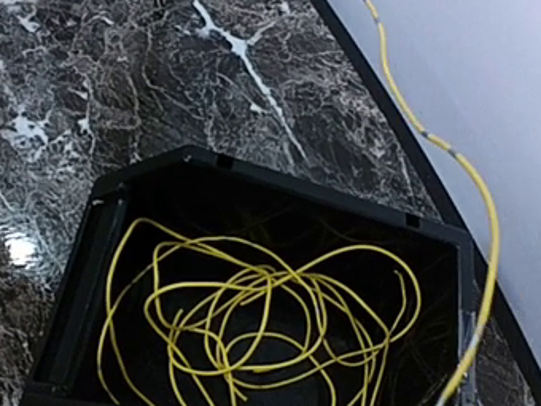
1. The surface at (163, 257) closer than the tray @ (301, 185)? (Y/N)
N
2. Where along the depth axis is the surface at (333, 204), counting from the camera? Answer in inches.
Close to 9 in.
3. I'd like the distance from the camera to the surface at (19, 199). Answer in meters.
I'd estimate 0.27 m.
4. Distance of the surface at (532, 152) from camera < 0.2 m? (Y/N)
N
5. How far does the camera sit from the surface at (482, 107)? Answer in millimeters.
Roughly 350 mm.
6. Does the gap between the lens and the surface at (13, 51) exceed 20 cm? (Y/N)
Y
